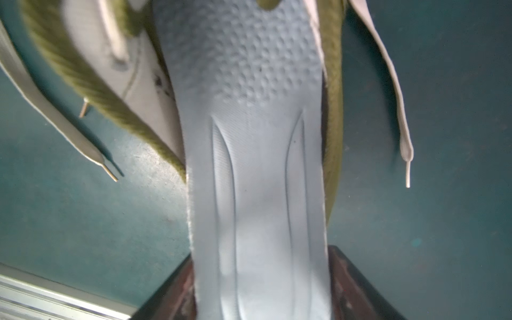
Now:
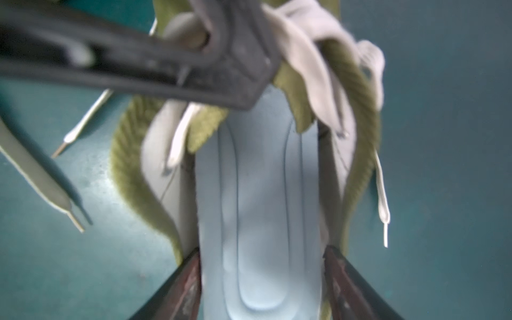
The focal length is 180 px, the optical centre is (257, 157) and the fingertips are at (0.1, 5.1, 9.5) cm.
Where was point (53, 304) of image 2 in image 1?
[109, 240]
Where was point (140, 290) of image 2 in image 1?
[170, 231]
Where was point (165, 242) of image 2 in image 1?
[183, 190]
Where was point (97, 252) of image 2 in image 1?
[131, 199]
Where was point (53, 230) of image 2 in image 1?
[95, 181]
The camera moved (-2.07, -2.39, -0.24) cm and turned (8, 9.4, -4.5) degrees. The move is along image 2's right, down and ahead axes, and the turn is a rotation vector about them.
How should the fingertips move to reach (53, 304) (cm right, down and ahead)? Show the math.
Same point in image 1: (109, 240)
Lens distortion: small, but non-square pixels can throw off triangulation
Estimated depth ≈ 15.5 cm
Right of the camera ≈ -17.7 cm
Down from the camera ≈ 11.8 cm
Offset = (right, down, depth) - fingertips = (-17.7, 11.8, 15.5) - (0.1, 5.1, 9.5) = (-17.8, 6.7, 6.0) cm
Between the fingers? no
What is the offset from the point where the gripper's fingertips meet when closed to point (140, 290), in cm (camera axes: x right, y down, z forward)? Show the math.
Same point in image 1: (170, 231)
Lens distortion: small, but non-square pixels can throw off triangulation
Estimated depth ≈ 16.1 cm
Right of the camera ≈ -10.6 cm
Down from the camera ≈ 11.1 cm
Offset = (right, down, depth) - fingertips = (-10.6, 11.1, 16.1) - (0.1, 5.1, 9.5) = (-10.7, 6.0, 6.6) cm
Between the fingers? no
